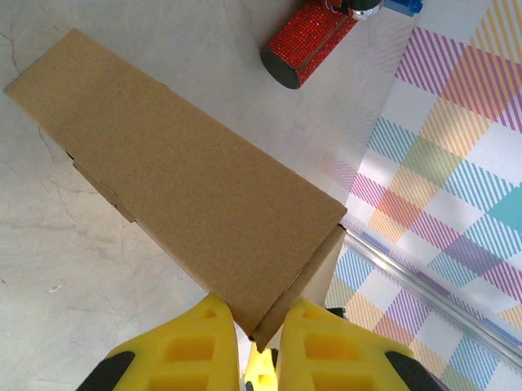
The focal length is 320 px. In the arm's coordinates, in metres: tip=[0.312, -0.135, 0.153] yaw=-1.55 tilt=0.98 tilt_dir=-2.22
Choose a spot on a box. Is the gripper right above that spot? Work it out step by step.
Box: at (179, 171)
Where the gripper would land: (23, 112)
Error right in the image ≈ 0.015 m
Error up in the image ≈ 0.016 m (measured in the arm's xy plane; from this camera angle, the point appears below the landing spot)
Image right, in the arm's axes = (cos(yaw), sin(yaw)) = (cos(-1.55), sin(-1.55)) = (0.021, -1.000)
Image up, in the arm's axes = (-sin(yaw), cos(yaw)) = (1.000, 0.021)
Move = error right * image right + error up * image up = 0.015 * (0.021, -1.000) + 0.016 * (1.000, 0.021) = (0.016, -0.015) m
Target = tip + move = (0.312, -0.135) + (0.016, -0.015) = (0.328, -0.150) m
Length of the move = sqrt(0.016^2 + (-0.015)^2) = 0.022 m
Lined up (within 0.02 m)? 0.022 >= 0.02, so no
